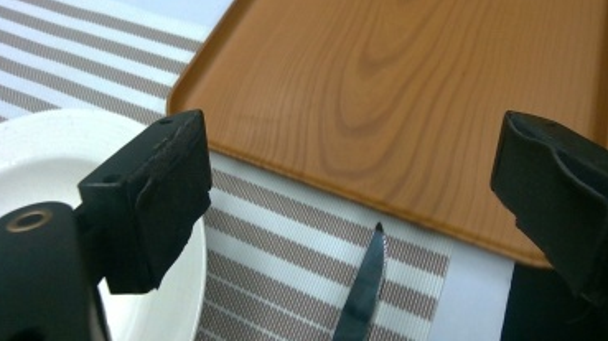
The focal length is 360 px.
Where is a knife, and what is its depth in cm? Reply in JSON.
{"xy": [364, 284], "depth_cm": 18.4}
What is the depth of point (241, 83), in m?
0.256
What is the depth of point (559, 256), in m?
0.076
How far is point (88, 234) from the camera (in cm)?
6.6
